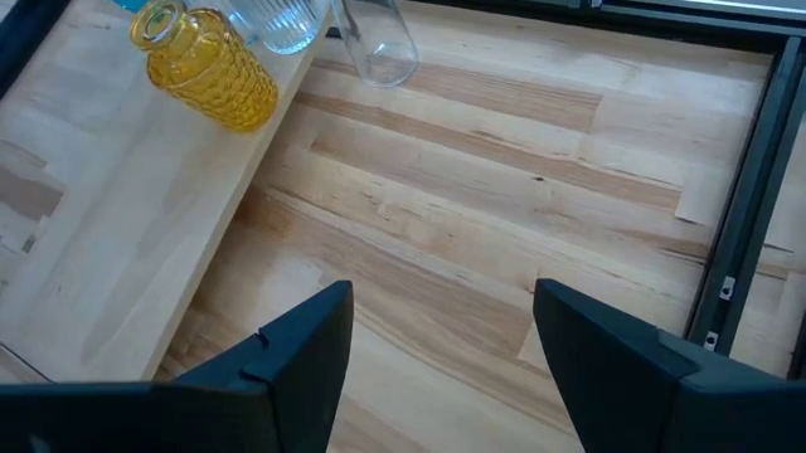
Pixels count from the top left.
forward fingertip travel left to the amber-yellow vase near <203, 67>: 0.212 metres
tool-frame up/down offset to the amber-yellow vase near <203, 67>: 0.061 metres up
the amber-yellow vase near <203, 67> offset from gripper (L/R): 0.159 metres to the left
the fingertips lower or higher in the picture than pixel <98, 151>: lower
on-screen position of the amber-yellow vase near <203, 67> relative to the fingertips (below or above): above
